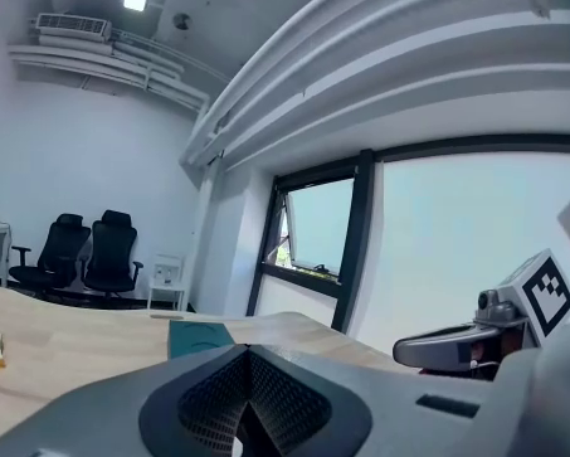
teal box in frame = 1.
